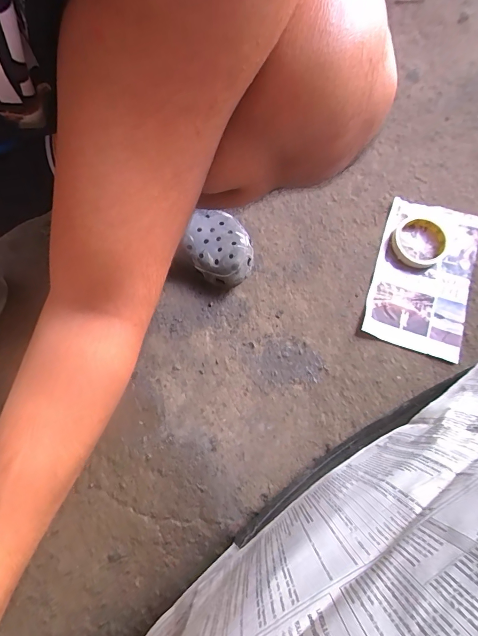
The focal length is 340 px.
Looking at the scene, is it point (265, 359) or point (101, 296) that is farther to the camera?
point (265, 359)

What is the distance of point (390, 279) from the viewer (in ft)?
1.804

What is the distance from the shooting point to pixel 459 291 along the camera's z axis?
0.535m

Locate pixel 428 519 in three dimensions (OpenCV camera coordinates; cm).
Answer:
(10.6, 11.2, 18.7)

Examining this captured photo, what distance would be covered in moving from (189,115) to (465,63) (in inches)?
33.14

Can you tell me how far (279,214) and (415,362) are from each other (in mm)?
330

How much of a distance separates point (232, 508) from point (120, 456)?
0.585ft

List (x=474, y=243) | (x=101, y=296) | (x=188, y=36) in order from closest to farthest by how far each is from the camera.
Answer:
(x=188, y=36) → (x=101, y=296) → (x=474, y=243)

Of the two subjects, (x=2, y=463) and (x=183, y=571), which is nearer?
(x=2, y=463)

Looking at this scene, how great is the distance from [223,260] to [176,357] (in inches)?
6.67

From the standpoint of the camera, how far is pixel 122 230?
18.7 cm

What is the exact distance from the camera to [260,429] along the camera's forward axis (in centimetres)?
50.1

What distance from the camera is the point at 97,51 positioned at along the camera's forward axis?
5.58 inches

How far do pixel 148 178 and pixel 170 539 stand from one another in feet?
1.579

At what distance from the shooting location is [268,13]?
0.448 ft

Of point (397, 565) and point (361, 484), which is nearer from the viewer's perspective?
point (397, 565)

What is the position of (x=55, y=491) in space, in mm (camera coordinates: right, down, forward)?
(-122, 116, 223)

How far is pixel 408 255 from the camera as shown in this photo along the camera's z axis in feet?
1.838

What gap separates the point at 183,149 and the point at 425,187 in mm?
590

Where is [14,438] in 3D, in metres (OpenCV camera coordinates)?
(-0.142, 0.076, 0.212)

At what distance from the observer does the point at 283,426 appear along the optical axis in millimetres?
502

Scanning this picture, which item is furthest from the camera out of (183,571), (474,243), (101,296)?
(474,243)

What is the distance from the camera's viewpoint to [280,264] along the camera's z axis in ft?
1.879
